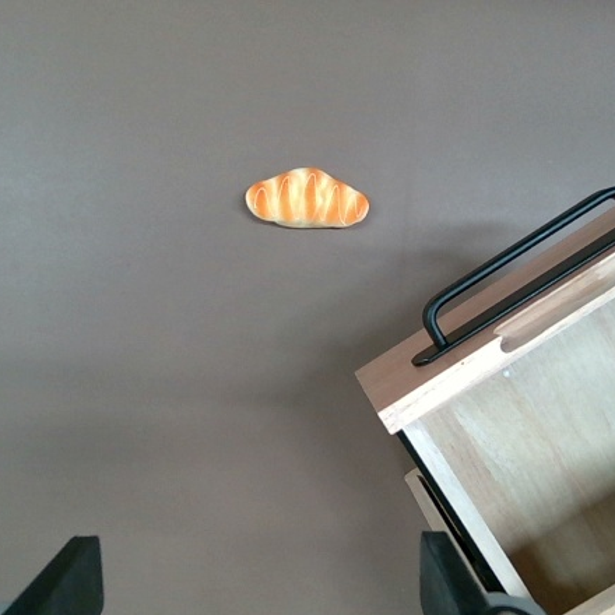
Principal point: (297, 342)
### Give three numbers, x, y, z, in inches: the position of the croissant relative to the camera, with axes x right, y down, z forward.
(0.2, -6.2, 23.4)

